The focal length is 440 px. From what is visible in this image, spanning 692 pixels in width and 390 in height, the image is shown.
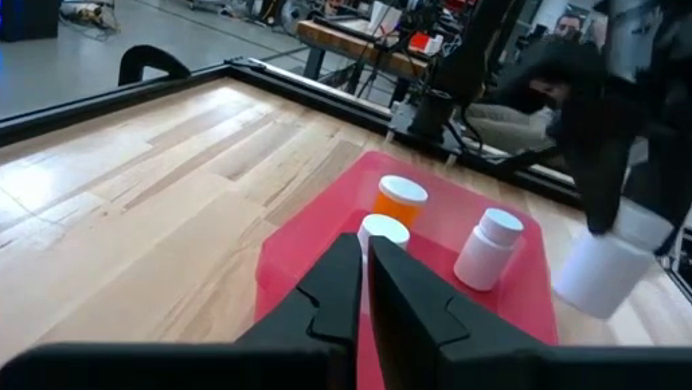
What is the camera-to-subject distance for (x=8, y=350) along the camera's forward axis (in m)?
0.230

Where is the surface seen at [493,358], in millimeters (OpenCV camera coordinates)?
(16, 17, 47)

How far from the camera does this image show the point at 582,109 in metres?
0.271

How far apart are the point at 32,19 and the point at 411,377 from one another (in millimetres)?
3664

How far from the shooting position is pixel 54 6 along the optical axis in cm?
289.6

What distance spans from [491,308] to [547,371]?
386 millimetres

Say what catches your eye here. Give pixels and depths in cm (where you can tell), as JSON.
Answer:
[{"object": "orange bottle", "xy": [402, 192], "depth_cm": 38.9}, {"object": "white bottle", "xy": [488, 245], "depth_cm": 39.3}, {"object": "red floor", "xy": [313, 260]}]

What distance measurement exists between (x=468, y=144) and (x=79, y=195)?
58.0 cm

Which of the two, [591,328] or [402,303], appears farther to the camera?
[591,328]

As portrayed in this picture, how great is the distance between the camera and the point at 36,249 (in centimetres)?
29.3

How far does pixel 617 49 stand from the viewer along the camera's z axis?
290 millimetres

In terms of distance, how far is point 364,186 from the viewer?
446 mm

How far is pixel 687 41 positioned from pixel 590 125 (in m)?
0.072

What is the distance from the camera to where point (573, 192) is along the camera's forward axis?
70.6 centimetres

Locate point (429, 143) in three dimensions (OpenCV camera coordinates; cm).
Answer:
(13.4, -8.4, 70.8)

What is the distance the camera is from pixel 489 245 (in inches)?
15.44

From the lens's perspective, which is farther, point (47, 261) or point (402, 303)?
point (47, 261)

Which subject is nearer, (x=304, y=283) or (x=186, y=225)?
(x=304, y=283)
